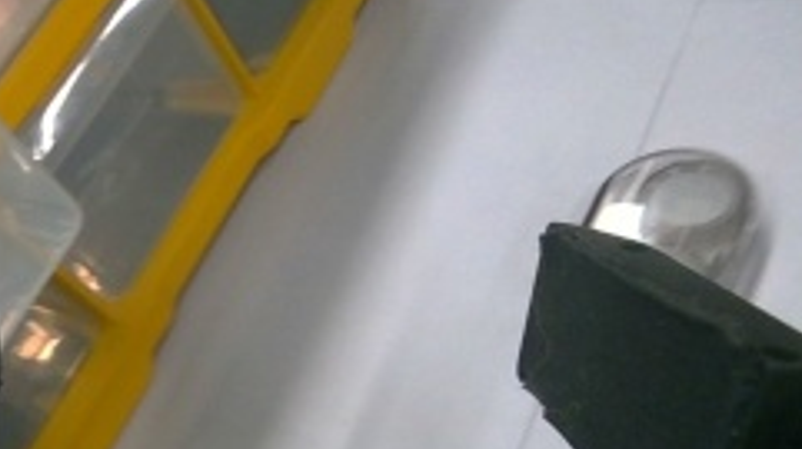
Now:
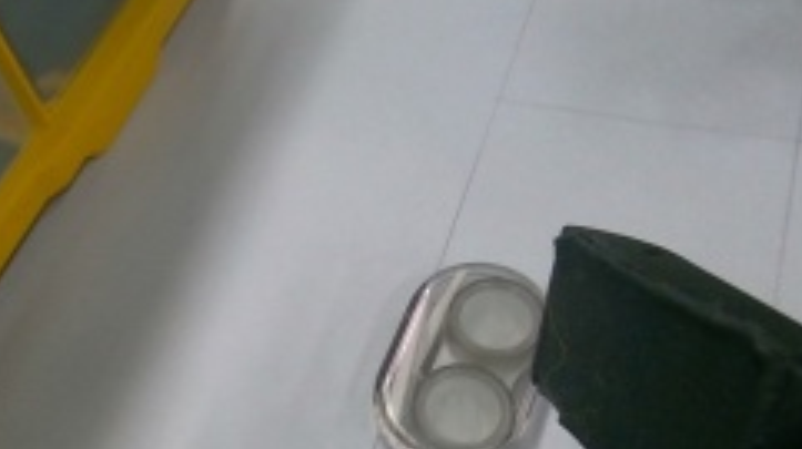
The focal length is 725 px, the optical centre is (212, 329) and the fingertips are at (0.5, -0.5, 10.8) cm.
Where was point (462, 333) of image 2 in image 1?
[654, 214]
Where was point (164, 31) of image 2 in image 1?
[357, 4]
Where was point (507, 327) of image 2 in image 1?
[701, 205]
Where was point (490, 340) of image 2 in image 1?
[683, 218]
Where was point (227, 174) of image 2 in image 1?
[419, 117]
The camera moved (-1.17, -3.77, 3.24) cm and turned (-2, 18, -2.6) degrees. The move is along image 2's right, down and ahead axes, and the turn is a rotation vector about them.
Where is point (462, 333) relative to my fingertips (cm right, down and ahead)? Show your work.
Match in image 1: (654, 214)
Lens distortion: small
With the camera's turn undone = (654, 214) rotated by (2, -18, 2.6) degrees = (390, 217)
Parallax in y = 217 - 333 = -116 px
Pixels from centre = 217 - 329 = -112 px
Depth = (focal length · move down - pixels from centre · move ahead) / parallax = (725 · (-3.77) - (-112) · 3.24) / (-116) = (-2733.25 - (-362.88)) / (-116) = -2370.37 / (-116) = 20.4 cm
Right of the camera = (x - centre x) · depth / focal length = (462 - 212) · 20.4 / 725 = 7.0 cm
Down from the camera = (y - centre y) · depth / focal length = (333 - 329) · 20.4 / 725 = 0.1 cm
Offset = (right, down, depth) - fingertips = (7.0, 0.1, 20.4) - (0.5, -0.5, 10.8) = (6.5, 0.6, 9.6) cm
Would the fingertips close on that exact spot? no
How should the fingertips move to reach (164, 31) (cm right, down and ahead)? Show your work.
Match in image 1: (357, 4)
Lens distortion: small
With the camera's turn undone = (357, 4) rotated by (2, -18, 2.6) degrees = (143, -20)
Parallax in y = -20 - 31 = -51 px
Pixels from centre = -20 - 329 = -349 px
Depth = (focal length · move down - pixels from centre · move ahead) / parallax = (725 · (-3.77) - (-349) · 3.24) / (-51) = (-2733.25 - (-1130.76)) / (-51) = -1602.49 / (-51) = 31.4 cm
Right of the camera = (x - centre x) · depth / focal length = (164 - 212) · 31.4 / 725 = -2.1 cm
Down from the camera = (y - centre y) · depth / focal length = (31 - 329) · 31.4 / 725 = -12.9 cm
Offset = (right, down, depth) - fingertips = (-2.1, -12.9, 31.4) - (0.5, -0.5, 10.8) = (-2.6, -12.4, 20.6) cm
Would the fingertips close on that exact spot? no
